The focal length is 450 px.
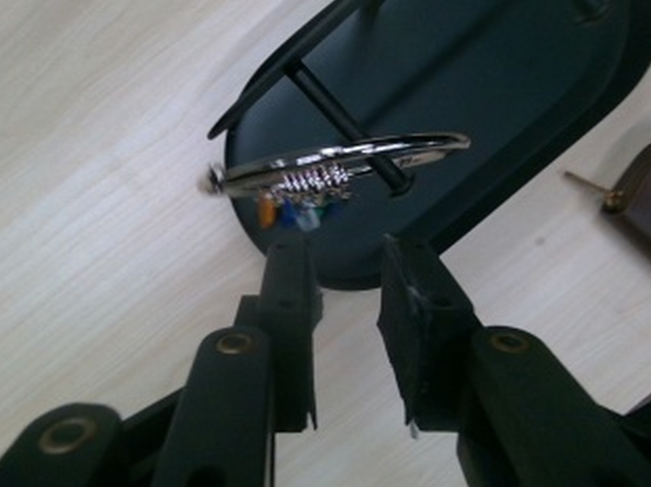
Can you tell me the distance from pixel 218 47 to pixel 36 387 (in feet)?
0.80

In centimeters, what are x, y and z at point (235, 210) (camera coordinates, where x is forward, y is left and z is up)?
(27.8, 5.6, 2.1)

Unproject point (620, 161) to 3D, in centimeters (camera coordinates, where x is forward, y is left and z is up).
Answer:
(32.1, -20.3, 5.6)

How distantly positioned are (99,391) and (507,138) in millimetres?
315

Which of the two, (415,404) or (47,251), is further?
(47,251)

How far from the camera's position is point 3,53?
0.25 m

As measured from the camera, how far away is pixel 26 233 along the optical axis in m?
0.27

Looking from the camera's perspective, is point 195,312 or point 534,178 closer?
point 195,312

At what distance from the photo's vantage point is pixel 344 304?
30.4 cm

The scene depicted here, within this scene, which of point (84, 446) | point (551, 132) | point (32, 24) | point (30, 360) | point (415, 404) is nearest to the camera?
point (84, 446)

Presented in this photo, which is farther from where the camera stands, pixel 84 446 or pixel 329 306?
pixel 329 306

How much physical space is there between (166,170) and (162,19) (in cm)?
8.9

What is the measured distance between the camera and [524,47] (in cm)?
29.7

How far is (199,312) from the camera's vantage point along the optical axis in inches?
11.43

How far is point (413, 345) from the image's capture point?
8.3cm

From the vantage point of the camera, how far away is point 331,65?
280 mm

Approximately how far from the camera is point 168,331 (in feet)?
0.95

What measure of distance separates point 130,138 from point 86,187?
4.0cm

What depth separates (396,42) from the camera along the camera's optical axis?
0.28m

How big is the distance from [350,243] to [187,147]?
0.394 feet

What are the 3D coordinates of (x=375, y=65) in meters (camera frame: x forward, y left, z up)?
(0.284, -0.031, 0.111)

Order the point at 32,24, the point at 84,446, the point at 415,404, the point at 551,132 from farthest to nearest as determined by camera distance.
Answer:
the point at 551,132 > the point at 32,24 > the point at 415,404 > the point at 84,446

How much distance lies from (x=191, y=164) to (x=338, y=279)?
0.391 ft
